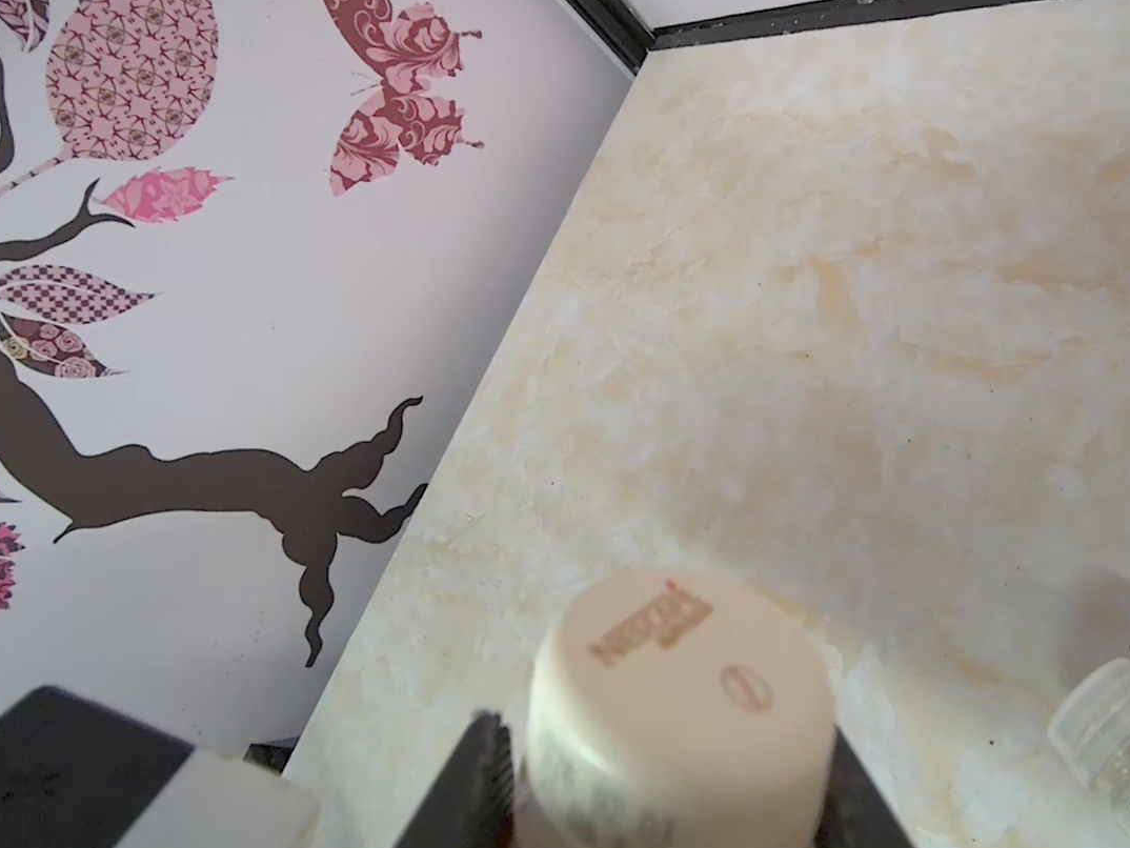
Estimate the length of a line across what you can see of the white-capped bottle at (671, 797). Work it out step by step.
Real size ≈ 3.0 cm
Opposite edges: (518, 777), (819, 817)
Size in pixels = √((819 − 518)² + (817 − 777)²) = 304 px
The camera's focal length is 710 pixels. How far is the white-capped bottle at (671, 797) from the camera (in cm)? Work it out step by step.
Distance from the camera = focal length × real size ÷ size in pixels = 710 × 3.0 ÷ 304 = 7.0 cm
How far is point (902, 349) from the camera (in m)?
0.384
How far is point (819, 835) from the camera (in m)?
0.075
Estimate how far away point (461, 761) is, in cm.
8.2
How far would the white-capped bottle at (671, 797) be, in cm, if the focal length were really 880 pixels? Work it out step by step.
Distance from the camera = focal length × real size ÷ size in pixels = 880 × 3.0 ÷ 304 = 8.7 cm
